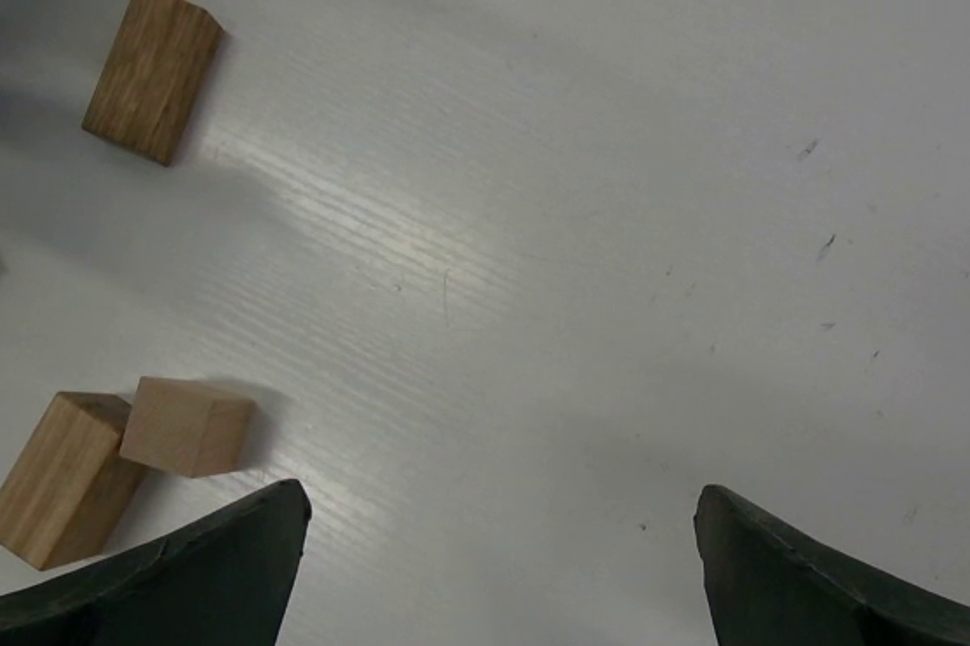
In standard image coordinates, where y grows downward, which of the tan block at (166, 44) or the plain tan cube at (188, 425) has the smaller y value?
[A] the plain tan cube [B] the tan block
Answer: [B]
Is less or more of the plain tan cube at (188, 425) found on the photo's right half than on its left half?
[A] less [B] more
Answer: [A]
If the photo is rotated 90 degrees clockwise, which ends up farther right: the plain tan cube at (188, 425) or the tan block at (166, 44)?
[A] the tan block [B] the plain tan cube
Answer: [A]
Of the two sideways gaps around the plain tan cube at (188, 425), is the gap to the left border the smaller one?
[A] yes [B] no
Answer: [A]
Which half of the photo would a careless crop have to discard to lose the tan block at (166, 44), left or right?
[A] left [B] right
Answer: [A]
